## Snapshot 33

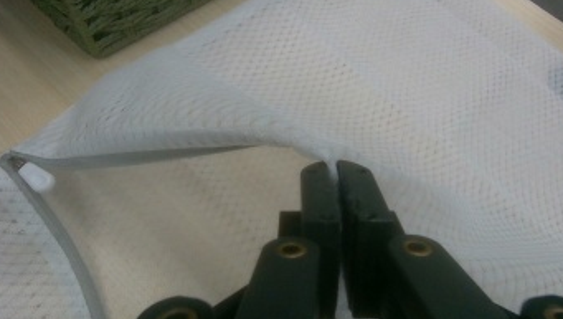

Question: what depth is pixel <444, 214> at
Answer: 23.4 cm.

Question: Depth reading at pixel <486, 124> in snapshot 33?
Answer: 28.1 cm.

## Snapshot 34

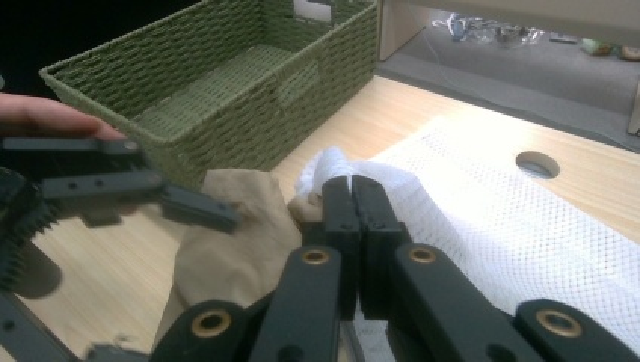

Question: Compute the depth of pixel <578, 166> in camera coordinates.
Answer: 39.9 cm.

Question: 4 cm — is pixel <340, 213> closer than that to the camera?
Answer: No.

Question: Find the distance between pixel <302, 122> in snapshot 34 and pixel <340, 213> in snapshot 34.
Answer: 36.5 cm.

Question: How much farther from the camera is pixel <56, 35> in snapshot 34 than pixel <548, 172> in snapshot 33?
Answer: 29.0 cm.

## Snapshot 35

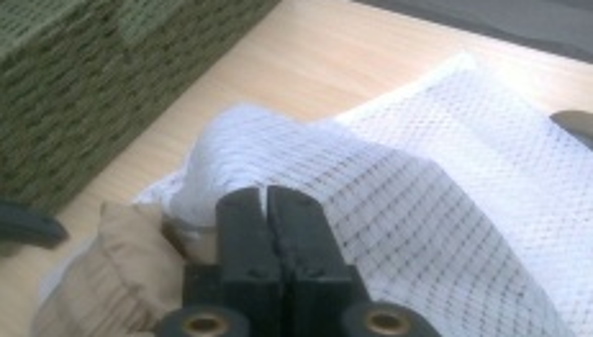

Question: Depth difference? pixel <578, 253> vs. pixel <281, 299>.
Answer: 26.5 cm.

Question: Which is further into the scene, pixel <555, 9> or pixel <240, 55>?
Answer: Pixel <555, 9>.

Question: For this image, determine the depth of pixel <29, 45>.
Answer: 29.4 cm.

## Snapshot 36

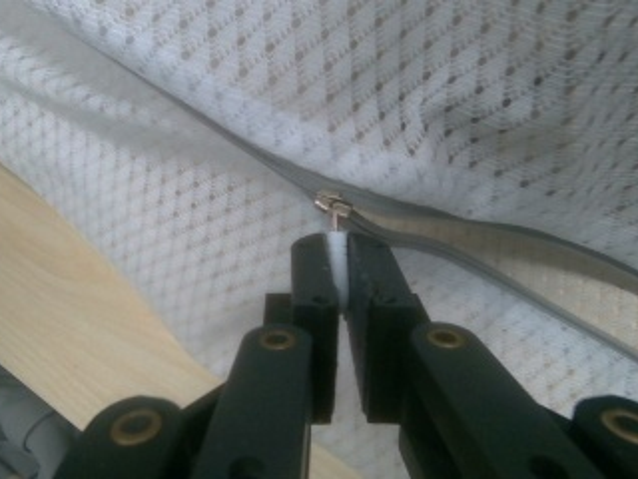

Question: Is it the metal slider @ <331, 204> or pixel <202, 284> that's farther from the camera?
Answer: Pixel <202, 284>.

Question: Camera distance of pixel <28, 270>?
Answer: 19.9 cm.

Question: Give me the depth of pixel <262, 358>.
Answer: 6.5 cm.

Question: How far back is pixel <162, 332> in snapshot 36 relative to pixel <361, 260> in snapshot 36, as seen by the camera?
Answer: 9.2 cm.

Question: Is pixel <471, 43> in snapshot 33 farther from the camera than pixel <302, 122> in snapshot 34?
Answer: No.

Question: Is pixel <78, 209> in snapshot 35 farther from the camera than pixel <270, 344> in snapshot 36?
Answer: Yes.

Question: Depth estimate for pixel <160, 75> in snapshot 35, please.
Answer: 41.3 cm.

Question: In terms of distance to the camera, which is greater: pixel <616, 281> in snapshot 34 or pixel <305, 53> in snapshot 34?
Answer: Pixel <305, 53> in snapshot 34.

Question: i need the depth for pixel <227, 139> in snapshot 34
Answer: 34.1 cm.

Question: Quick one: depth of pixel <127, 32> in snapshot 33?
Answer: 26.7 cm.

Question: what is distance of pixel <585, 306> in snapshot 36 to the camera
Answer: 12.4 cm.

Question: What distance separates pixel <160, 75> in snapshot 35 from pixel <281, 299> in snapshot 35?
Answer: 35.7 cm.

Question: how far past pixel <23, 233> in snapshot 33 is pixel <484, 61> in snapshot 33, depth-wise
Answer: 12.1 cm.

